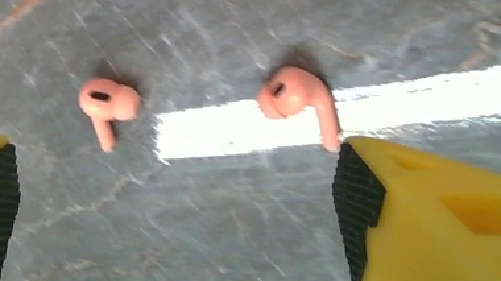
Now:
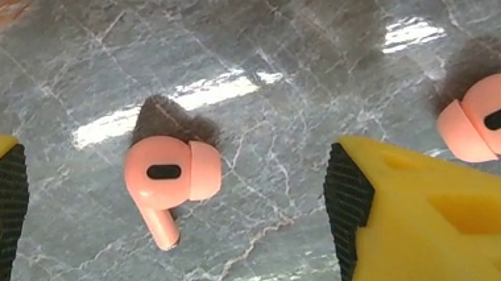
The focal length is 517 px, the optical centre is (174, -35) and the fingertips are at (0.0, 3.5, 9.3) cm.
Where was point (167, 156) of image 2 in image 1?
[104, 88]
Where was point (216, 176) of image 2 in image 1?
[133, 106]
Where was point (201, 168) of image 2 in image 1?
[122, 98]
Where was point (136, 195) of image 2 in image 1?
[85, 109]
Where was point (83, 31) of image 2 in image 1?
[72, 12]
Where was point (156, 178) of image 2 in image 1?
[94, 99]
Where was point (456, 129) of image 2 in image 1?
[262, 97]
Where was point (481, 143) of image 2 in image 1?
[272, 106]
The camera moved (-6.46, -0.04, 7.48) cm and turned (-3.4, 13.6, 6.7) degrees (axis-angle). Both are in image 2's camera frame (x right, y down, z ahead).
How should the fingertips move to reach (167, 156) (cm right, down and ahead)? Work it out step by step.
Match in image 1: (104, 88)
Lens distortion: small
With the camera's turn undone = (104, 88) rotated by (3.4, -13.6, -6.7) degrees = (-11, 77)
Disparity in x = -11 − 167 = -178 px
Pixels from centre = -11 − 174 = -185 px
Depth = (focal length × move right − pixels from centre × move ahead) ÷ disparity = (517 × (-6.46) − (-185) × 7.48) ÷ (-178) = (-3339.82 − (-1383.8)) ÷ (-178) = -1956.02 ÷ (-178) = 11.0 cm
Right of the camera = (x − centre x) × depth ÷ focal length = (167 − 174) × 11.0 ÷ 517 = -0.1 cm
Down from the camera = (y − centre y) × depth ÷ focal length = (156 − (-35)) × 11.0 ÷ 517 = 4.1 cm
Offset = (right, down, depth) − fingertips = (-0.1, 4.1, 11.0) − (0.0, 3.5, 9.3) = (-0.1, 0.6, 1.7) cm
Between the fingers? maybe
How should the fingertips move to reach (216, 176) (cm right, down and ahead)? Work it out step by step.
Match in image 1: (133, 106)
Lens distortion: small
With the camera's turn undone = (133, 106) rotated by (3.4, -13.6, -6.7) degrees = (22, 90)
Disparity in x = 22 − 216 = -194 px
Pixels from centre = 22 − 174 = -152 px
Depth = (focal length × move right − pixels from centre × move ahead) ÷ disparity = (517 × (-6.46) − (-152) × 7.48) ÷ (-194) = (-3339.82 − (-1136.96)) ÷ (-194) = -2202.86 ÷ (-194) = 11.4 cm
Right of the camera = (x − centre x) × depth ÷ focal length = (216 − 174) × 11.4 ÷ 517 = 0.9 cm
Down from the camera = (y − centre y) × depth ÷ focal length = (176 − (-35)) × 11.4 ÷ 517 = 4.7 cm
Offset = (right, down, depth) − fingertips = (0.9, 4.7, 11.4) − (0.0, 3.5, 9.3) = (0.9, 1.2, 2.1) cm
Between the fingers? no
